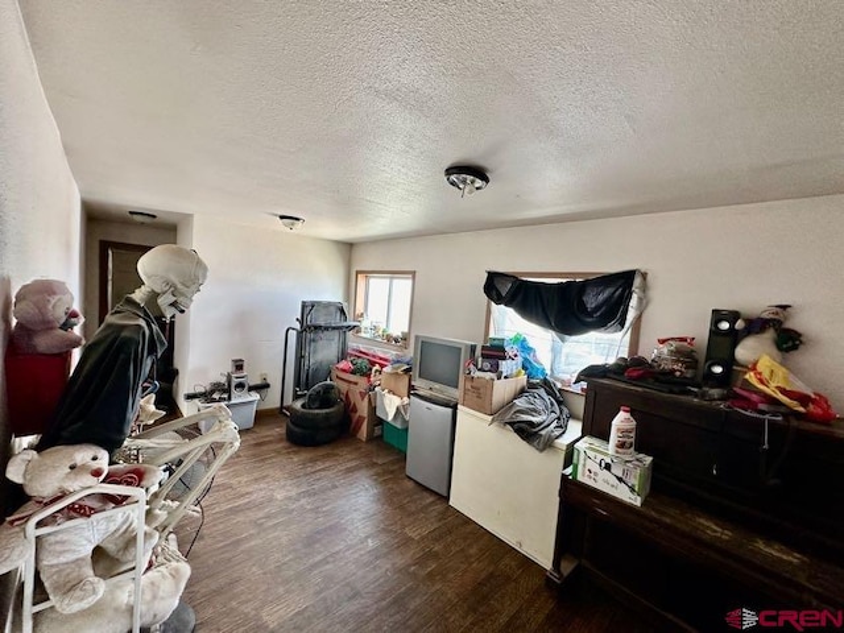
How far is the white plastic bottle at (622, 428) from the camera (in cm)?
179.4
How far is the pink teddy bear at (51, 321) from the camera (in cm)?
97.7
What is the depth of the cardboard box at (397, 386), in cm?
354.9
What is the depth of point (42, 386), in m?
0.985
